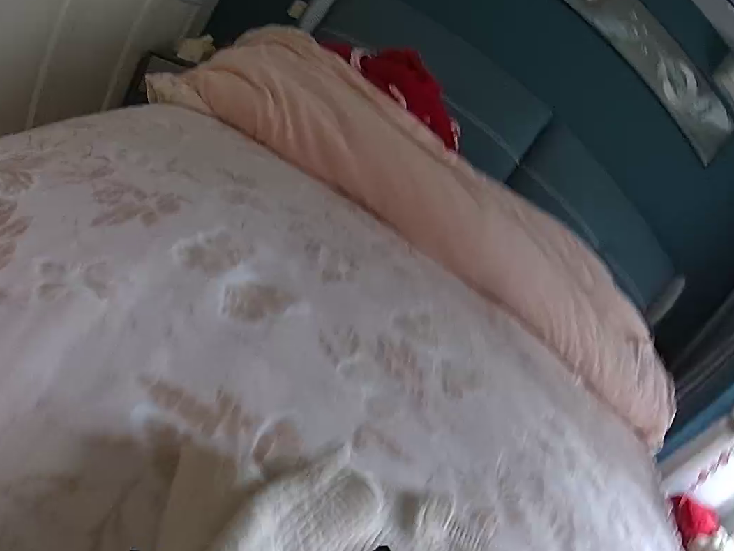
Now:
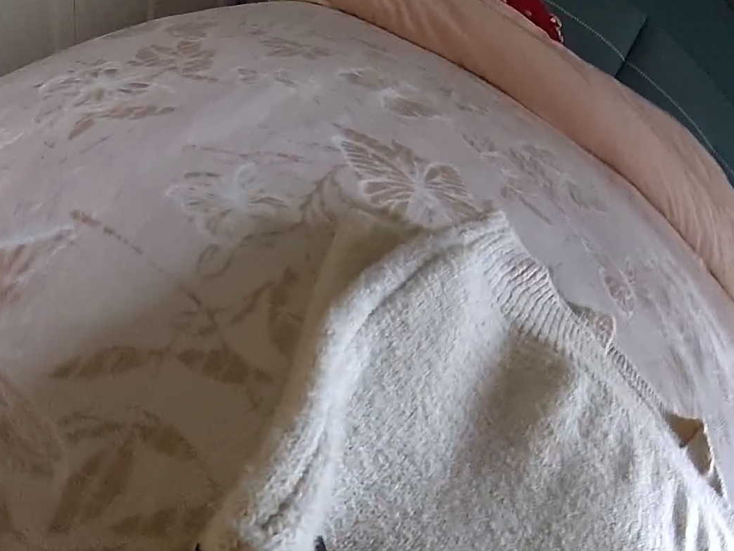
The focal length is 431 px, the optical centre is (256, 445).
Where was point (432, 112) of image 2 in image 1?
[287, 301]
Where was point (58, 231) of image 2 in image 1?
out of view
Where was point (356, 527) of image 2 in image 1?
out of view
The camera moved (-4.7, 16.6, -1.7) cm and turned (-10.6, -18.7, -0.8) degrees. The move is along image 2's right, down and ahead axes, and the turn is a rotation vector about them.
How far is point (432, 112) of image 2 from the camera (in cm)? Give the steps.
Same point in image 1: (287, 301)
Lens distortion: too large to triangulate
Estimated depth ~ 33.0 cm
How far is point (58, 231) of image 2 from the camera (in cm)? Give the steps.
Same point in image 1: out of view, so can't triangulate
Estimated depth ~ 17.6 cm
